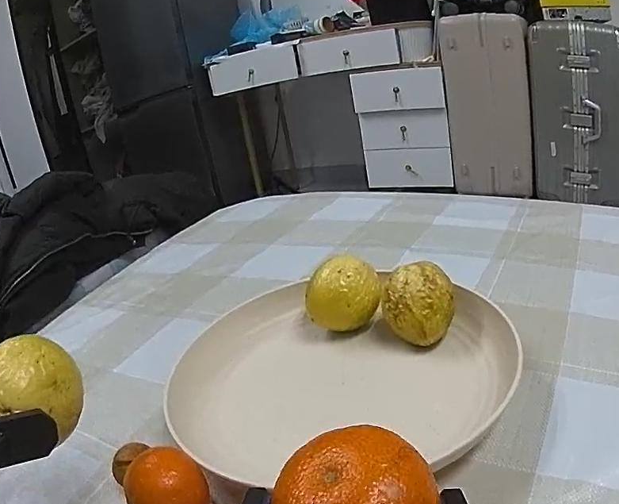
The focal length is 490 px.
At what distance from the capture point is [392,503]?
0.297 feet

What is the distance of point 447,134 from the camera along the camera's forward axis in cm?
179.3

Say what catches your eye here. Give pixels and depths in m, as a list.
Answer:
- dark jacket (46, 250): 0.738 m

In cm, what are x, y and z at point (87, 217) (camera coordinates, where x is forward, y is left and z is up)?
(84.6, 41.0, 8.4)

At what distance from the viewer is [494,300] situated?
331 millimetres

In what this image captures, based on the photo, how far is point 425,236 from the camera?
46.5 centimetres

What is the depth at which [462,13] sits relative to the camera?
157.9 centimetres

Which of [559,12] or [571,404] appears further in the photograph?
[559,12]

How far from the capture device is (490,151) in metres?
1.739

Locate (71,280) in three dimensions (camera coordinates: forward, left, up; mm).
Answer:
(775, 410, -27)

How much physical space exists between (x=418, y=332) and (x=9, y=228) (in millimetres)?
752

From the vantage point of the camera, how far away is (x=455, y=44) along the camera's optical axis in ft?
5.307

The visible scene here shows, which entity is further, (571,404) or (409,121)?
(409,121)

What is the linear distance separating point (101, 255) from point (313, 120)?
1.649m

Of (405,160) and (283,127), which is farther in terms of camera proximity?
(283,127)

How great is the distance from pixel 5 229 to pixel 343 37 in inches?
55.75

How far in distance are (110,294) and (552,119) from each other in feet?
5.206

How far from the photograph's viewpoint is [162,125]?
2187mm
